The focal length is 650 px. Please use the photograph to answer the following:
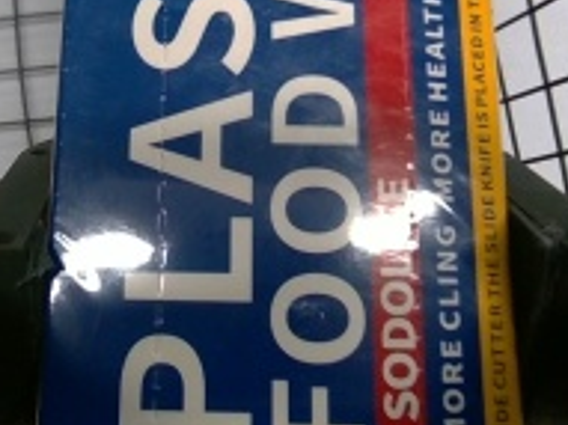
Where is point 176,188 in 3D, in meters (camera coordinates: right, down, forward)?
(-0.012, -0.003, 0.073)

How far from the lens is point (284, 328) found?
73mm

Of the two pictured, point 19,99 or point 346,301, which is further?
point 19,99

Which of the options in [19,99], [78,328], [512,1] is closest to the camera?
[78,328]

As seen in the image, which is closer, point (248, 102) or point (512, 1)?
point (248, 102)

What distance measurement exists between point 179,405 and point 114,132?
0.032 m

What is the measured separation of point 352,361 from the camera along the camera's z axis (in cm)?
7.3

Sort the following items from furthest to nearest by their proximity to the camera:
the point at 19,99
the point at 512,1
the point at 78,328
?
the point at 512,1, the point at 19,99, the point at 78,328

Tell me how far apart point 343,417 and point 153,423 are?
2.0 centimetres

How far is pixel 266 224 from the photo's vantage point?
0.243ft

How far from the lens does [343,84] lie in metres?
0.077

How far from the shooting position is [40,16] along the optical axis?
157 millimetres

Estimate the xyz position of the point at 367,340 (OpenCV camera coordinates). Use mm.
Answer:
(9, 14, 74)

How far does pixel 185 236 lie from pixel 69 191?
0.014 metres

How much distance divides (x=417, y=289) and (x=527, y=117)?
0.123 metres

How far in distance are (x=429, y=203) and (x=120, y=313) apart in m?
0.037

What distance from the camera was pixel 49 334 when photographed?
70mm

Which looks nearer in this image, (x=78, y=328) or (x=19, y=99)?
(x=78, y=328)

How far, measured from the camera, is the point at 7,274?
0.069 metres

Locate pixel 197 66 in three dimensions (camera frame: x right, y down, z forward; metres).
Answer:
(-0.010, -0.017, 0.075)

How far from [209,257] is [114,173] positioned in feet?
0.048

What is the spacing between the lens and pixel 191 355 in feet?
0.233

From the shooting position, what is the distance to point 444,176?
0.078 meters
